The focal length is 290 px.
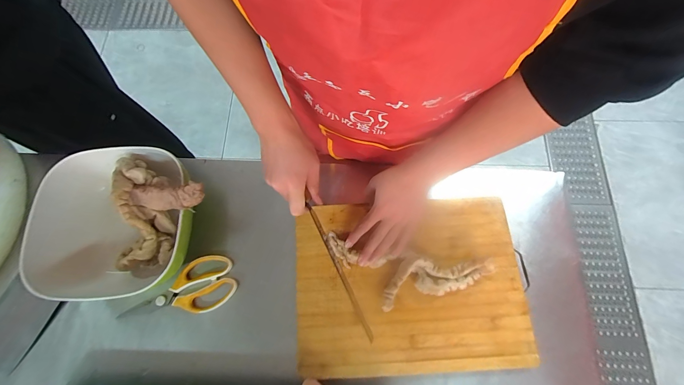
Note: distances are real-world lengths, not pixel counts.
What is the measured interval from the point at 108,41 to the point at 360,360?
2133 mm

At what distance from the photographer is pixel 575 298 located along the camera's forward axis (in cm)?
49.9

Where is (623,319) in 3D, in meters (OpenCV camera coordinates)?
(1.166, 0.526, 1.208)

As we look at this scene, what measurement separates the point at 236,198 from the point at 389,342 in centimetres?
38.1

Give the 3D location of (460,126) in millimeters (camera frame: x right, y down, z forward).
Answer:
(159, -88, 392)

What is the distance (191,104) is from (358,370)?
1555mm

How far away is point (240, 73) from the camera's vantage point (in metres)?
0.36

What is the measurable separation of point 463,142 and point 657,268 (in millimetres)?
1518

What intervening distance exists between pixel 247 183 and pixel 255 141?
97.7cm

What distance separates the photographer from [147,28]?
5.753 ft

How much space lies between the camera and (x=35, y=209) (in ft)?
1.54

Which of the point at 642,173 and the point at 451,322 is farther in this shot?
the point at 642,173

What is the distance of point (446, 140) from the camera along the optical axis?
40.6cm

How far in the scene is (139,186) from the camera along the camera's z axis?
0.48 meters

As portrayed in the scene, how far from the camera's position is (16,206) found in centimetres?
56.6

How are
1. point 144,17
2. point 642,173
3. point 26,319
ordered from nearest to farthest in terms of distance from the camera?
point 26,319 < point 642,173 < point 144,17

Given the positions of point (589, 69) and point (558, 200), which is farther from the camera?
point (558, 200)

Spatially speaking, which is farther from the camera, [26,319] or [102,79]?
[102,79]

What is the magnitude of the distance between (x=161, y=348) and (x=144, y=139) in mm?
746

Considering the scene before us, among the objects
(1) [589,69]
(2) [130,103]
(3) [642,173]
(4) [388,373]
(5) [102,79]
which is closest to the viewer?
(1) [589,69]

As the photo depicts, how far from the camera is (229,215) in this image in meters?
0.57

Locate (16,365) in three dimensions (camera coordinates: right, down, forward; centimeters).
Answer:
(-54.5, 28.8, 48.8)

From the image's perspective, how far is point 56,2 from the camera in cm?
64.6
